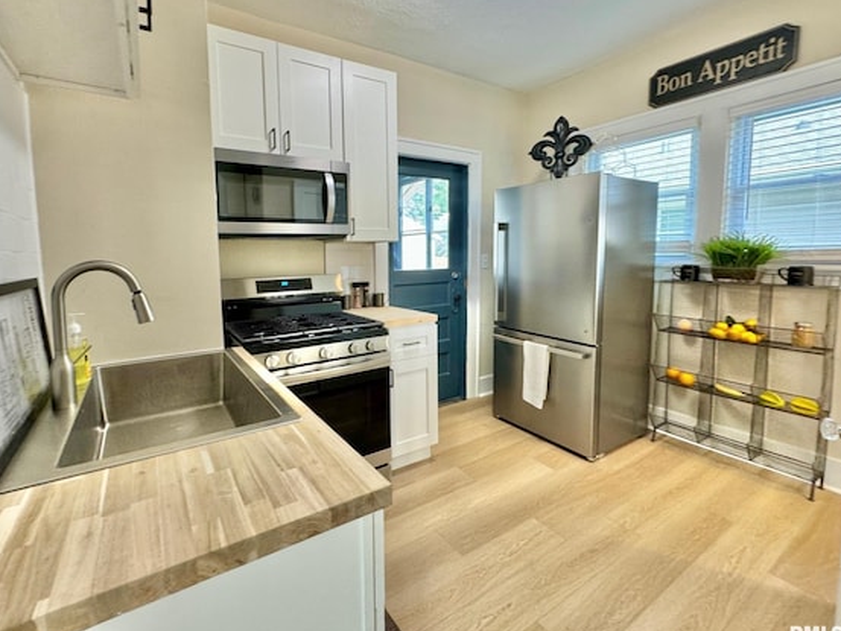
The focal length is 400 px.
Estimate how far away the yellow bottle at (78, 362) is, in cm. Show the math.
Edge pixels: (75, 313), (81, 398)
Real span ~ 25.8 cm
Span in the image = sqrt((81 - 75)**2 + (398 - 313)**2) = 85 px
Distance from the camera = focal length * real span / span in the image = 400 * 25.8 / 85 = 121.4 cm
